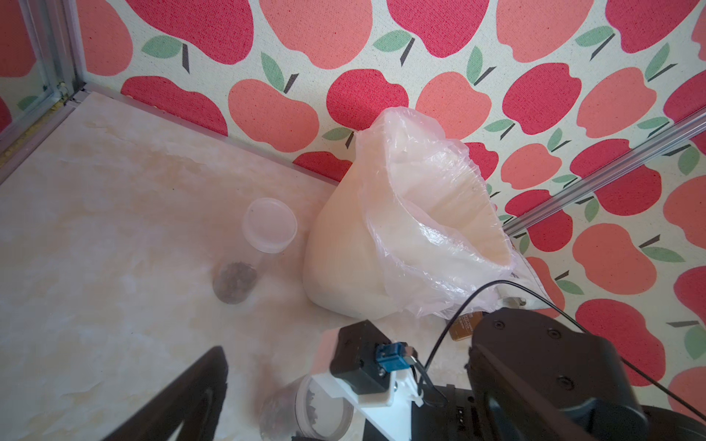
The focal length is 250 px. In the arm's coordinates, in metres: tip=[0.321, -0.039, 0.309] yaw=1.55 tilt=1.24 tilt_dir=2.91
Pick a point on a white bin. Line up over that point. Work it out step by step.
White bin: at (344, 267)
Where the gripper would land: (213, 414)
Gap right in the image ≈ 0.094 m
Gap up in the image ≈ 0.141 m
Image right, in the arm's axes = (cos(yaw), sin(yaw)) = (cos(1.55), sin(1.55)) = (0.021, 1.000)
Image up, in the arm's axes = (-sin(yaw), cos(yaw)) = (-1.000, 0.021)
Move = gap right × image right + gap up × image up = 0.094 × (0.021, 1.000) + 0.141 × (-1.000, 0.021) = (-0.139, 0.097) m
Goal = tip + move = (0.321, -0.039) + (-0.139, 0.097) = (0.182, 0.058) m
Length of the move = √((-0.139)² + 0.097²) = 0.169 m
Lined up before the move (within 0.02 m)? 0.169 ≥ 0.02, so no
